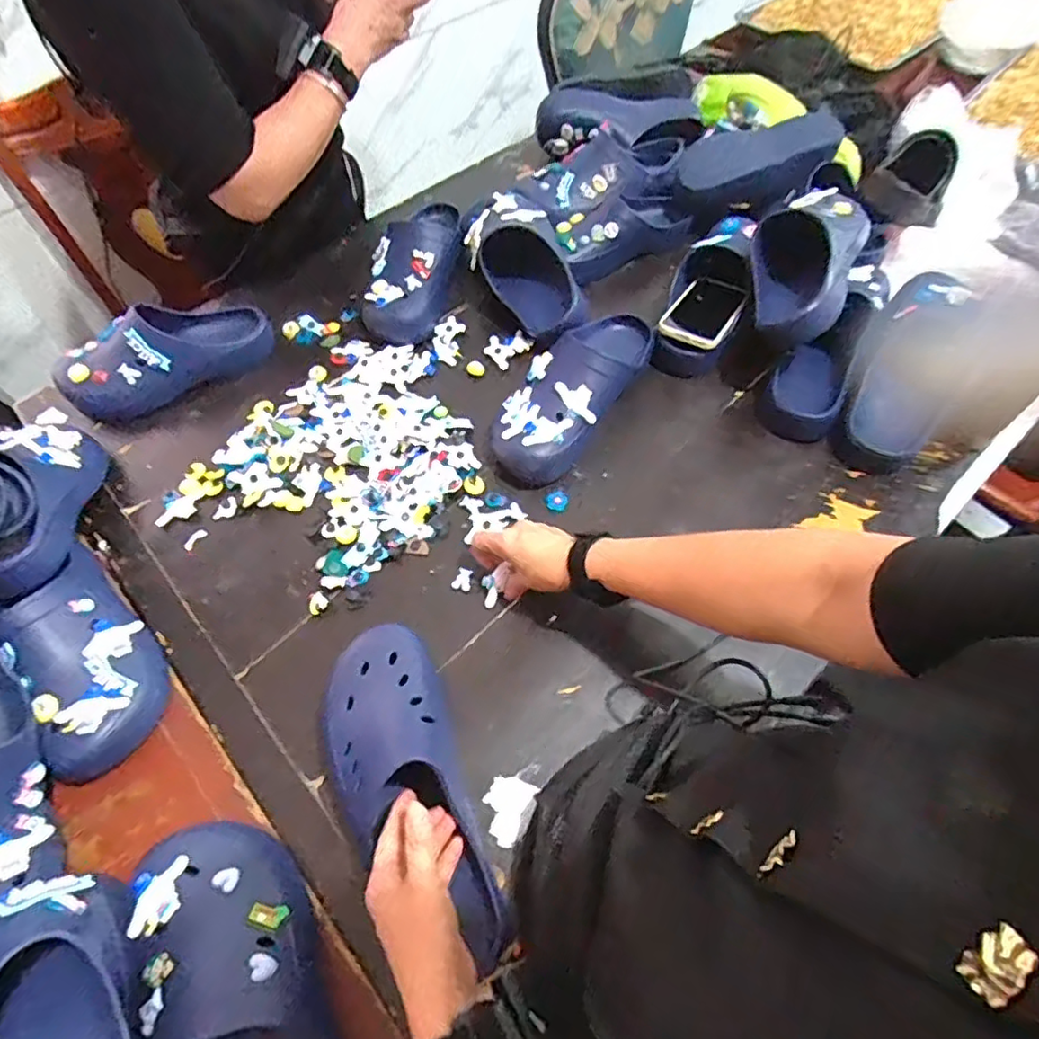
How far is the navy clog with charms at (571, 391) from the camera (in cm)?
76.9
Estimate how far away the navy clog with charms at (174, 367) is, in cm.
81.1
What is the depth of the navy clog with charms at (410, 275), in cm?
90.5
